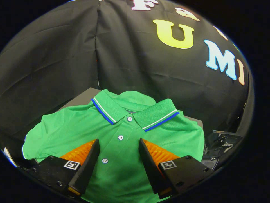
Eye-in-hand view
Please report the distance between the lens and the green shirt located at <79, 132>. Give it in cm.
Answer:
14.2 cm
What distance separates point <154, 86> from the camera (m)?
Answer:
0.766 m
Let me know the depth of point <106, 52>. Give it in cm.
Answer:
62.0 cm
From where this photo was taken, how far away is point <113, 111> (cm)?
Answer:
18.5 cm
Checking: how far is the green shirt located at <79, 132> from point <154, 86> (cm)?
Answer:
71.4 cm
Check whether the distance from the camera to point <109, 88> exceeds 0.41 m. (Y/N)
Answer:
Y
